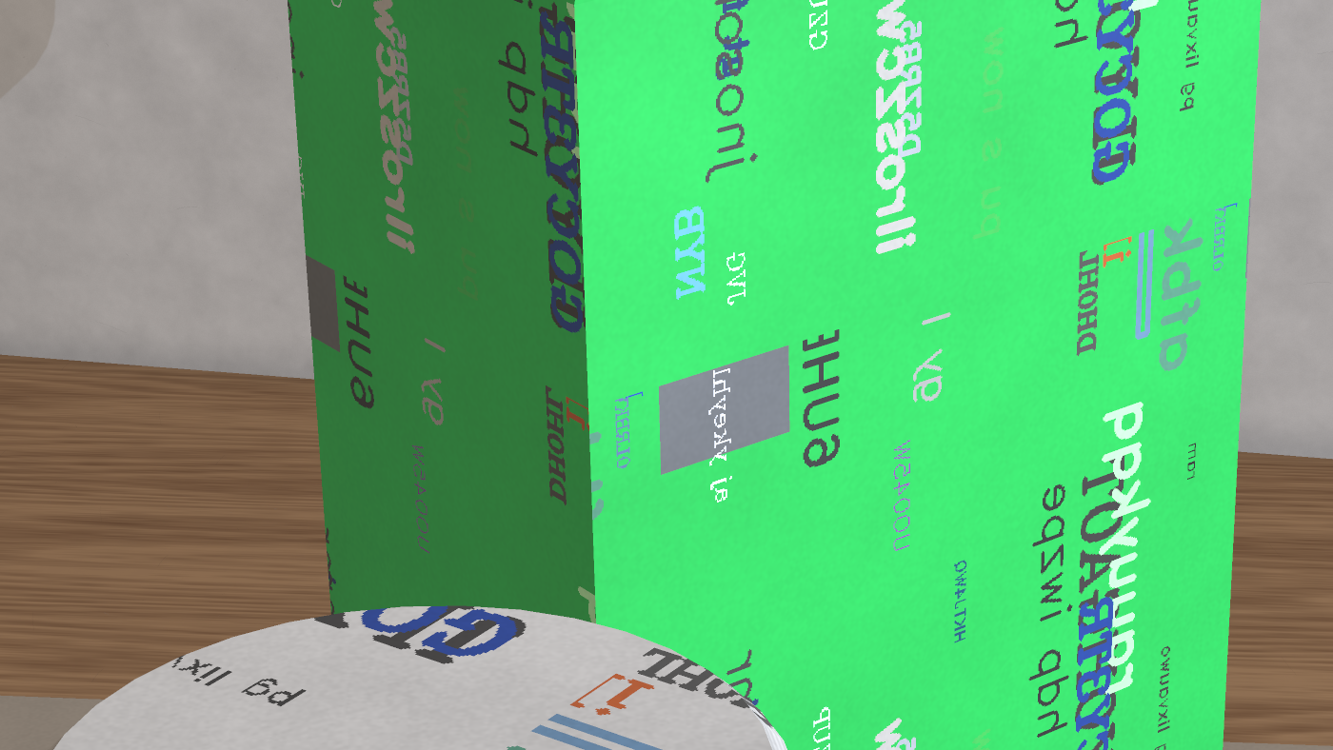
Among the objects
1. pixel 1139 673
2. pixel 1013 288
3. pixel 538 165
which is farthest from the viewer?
pixel 1139 673

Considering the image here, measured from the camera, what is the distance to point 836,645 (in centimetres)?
40.4

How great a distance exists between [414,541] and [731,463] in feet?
0.157

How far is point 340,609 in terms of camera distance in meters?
0.431

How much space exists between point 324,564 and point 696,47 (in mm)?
2287

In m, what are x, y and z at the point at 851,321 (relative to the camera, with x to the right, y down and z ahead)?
(0.022, -0.006, 0.388)

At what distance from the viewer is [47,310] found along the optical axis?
9.864 feet

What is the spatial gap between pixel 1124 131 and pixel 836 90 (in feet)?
0.159

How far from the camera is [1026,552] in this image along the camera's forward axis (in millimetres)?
420

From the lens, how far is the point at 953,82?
1.267ft

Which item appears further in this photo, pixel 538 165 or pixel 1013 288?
pixel 1013 288

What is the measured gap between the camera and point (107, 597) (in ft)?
8.466

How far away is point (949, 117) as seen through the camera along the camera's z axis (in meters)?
0.388

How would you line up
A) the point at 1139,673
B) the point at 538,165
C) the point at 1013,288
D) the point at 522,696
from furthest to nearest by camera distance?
the point at 1139,673 > the point at 1013,288 > the point at 538,165 > the point at 522,696

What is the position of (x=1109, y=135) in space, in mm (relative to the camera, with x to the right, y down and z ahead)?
(55, -30, 405)

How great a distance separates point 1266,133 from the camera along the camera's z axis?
2665 millimetres

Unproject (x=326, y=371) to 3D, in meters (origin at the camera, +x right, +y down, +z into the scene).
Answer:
(-0.043, 0.000, 0.417)

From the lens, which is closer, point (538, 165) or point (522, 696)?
point (522, 696)

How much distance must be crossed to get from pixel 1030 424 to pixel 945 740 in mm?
43

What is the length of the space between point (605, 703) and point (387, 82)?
0.104 m

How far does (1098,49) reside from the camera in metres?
0.399

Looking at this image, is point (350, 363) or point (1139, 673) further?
point (1139, 673)

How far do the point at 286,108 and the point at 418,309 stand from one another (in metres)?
2.502
